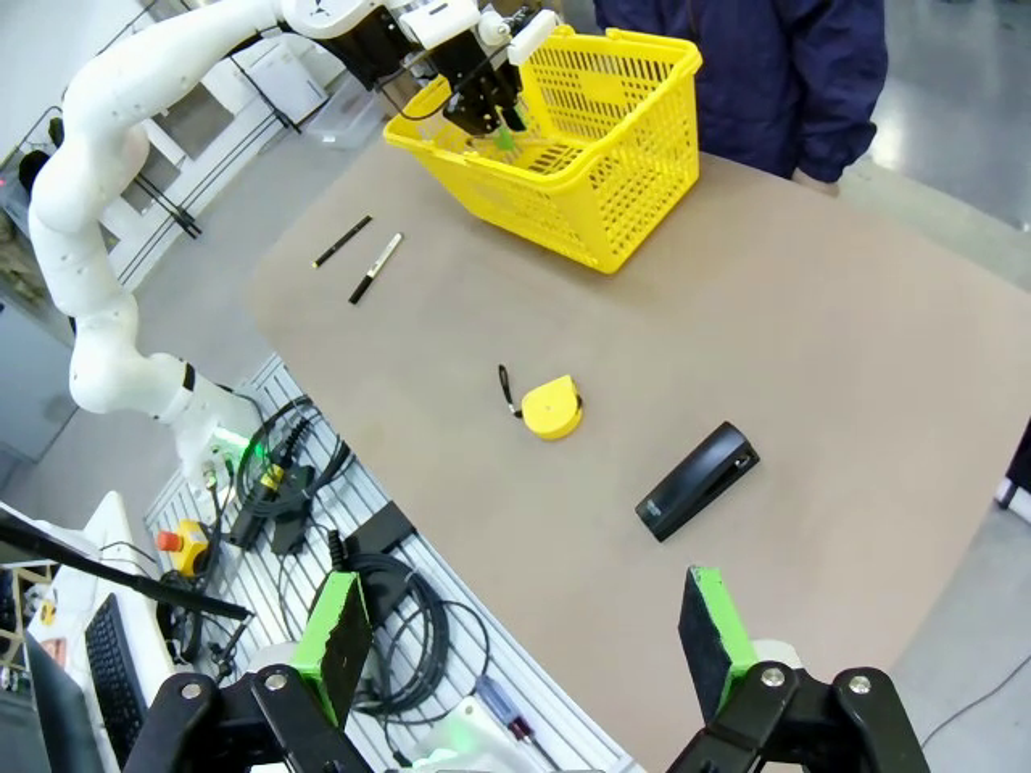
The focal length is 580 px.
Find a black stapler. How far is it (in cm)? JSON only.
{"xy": [725, 454], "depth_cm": 46.5}
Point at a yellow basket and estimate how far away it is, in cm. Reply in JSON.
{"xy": [603, 161], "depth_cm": 52.7}
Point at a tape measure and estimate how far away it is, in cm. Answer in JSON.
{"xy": [550, 409], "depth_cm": 59.2}
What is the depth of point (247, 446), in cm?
98.0
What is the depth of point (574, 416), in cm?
58.2
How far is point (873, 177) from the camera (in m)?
1.596
